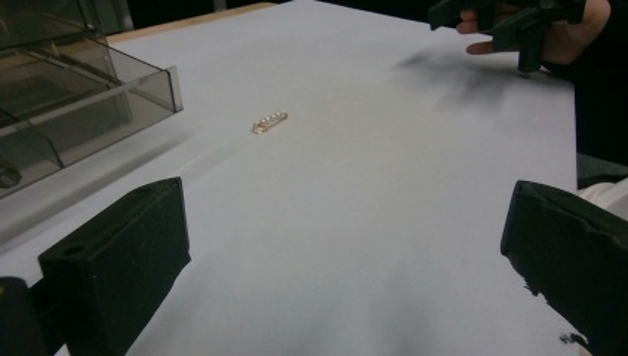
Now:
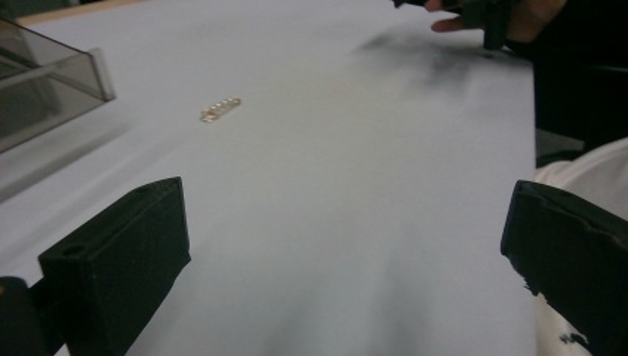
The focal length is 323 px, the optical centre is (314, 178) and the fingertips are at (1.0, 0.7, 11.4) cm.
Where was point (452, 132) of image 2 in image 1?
[487, 148]
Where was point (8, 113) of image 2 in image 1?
[88, 123]
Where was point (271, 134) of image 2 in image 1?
[315, 145]
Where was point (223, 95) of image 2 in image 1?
[272, 109]
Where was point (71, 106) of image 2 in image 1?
[143, 117]
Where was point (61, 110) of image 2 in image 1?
[131, 120]
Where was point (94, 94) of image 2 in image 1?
[166, 106]
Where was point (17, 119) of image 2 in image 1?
[94, 128]
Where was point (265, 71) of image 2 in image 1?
[310, 88]
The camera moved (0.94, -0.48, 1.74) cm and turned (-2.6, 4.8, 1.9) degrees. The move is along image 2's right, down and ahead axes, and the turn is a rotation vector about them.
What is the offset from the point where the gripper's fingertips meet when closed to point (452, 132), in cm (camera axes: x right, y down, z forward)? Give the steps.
Match in image 1: (487, 148)
Lens distortion: small
With the camera's turn undone = (487, 148) rotated by (2.6, -4.8, -1.9) degrees = (453, 130)
Parallax in y = 130 - 132 = -2 px, too small to triangulate
Estimated depth: about 25.8 cm
Right of the camera = (x - centre x) * depth / focal length = (452 - 314) * 25.8 / 323 = 11.0 cm
Down from the camera = (y - centre y) * depth / focal length = (132 - 178) * 25.8 / 323 = -3.7 cm
Offset = (right, down, depth) - fingertips = (11.0, -3.7, 25.8) - (1.0, 0.7, 11.4) = (10.0, -4.4, 14.4) cm
Would closing now pinch that exact spot? no
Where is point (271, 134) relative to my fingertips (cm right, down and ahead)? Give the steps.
Match in image 1: (315, 145)
Lens distortion: small
With the camera's turn undone = (315, 145) rotated by (2.6, -4.8, -1.9) degrees = (286, 130)
Parallax in x = 286 - 271 = 15 px
Pixels from centre = 286 - 314 = -28 px
Depth = (focal length * move right - pixels from centre * move ahead) / parallax = (323 * 0.94 - (-28) * 1.74) / 15 = (303.62 - (-48.72)) / 15 = 352.34 / 15 = 23.5 cm
Right of the camera = (x - centre x) * depth / focal length = (271 - 314) * 23.5 / 323 = -3.1 cm
Down from the camera = (y - centre y) * depth / focal length = (134 - 178) * 23.5 / 323 = -3.2 cm
Offset = (right, down, depth) - fingertips = (-3.1, -3.2, 23.5) - (1.0, 0.7, 11.4) = (-4.1, -3.9, 12.1) cm
Would closing now pinch that exact spot? no
